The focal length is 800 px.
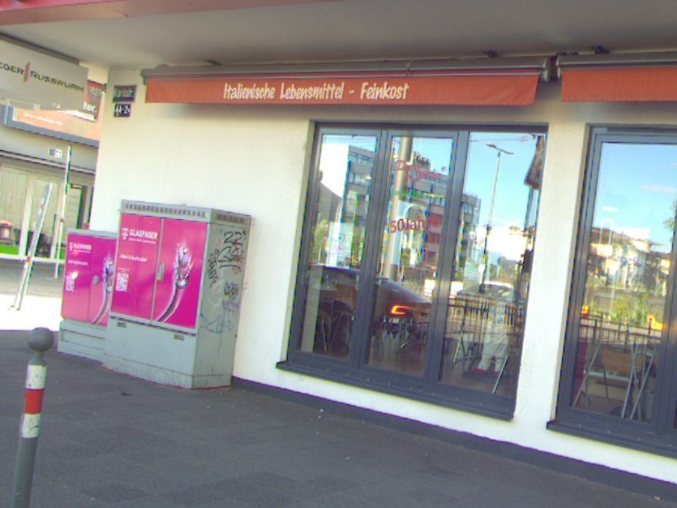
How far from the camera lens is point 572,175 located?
20.5 ft

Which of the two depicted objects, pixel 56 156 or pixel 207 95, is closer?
pixel 207 95

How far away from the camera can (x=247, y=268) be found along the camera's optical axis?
8.58 m

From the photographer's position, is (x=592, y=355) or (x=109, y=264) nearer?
(x=592, y=355)

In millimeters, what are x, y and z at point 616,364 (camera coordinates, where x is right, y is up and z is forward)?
(2345, -899, 6463)

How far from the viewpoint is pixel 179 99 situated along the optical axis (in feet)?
29.2

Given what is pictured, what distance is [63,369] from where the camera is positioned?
29.5 feet

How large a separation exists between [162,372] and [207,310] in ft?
2.67

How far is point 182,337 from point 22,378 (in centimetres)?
143

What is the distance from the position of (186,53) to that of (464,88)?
349 cm

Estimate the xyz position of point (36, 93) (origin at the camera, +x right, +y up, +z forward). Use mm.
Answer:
(-3270, 1707, 9976)

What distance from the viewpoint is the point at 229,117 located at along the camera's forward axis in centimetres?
898

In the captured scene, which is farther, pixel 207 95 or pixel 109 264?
pixel 109 264

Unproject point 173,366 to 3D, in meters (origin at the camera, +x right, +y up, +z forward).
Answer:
(-1.56, -1.08, 8.40)

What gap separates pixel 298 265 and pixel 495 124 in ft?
8.35

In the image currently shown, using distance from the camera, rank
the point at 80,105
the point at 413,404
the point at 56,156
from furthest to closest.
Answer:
the point at 56,156
the point at 80,105
the point at 413,404

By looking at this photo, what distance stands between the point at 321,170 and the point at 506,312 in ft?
7.84

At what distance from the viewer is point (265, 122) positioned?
860 cm

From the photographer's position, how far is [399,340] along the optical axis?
1272cm

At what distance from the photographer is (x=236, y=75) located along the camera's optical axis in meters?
8.29

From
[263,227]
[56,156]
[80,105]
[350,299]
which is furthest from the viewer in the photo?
[56,156]

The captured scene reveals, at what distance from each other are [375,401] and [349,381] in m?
0.35

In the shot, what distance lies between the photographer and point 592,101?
577 cm
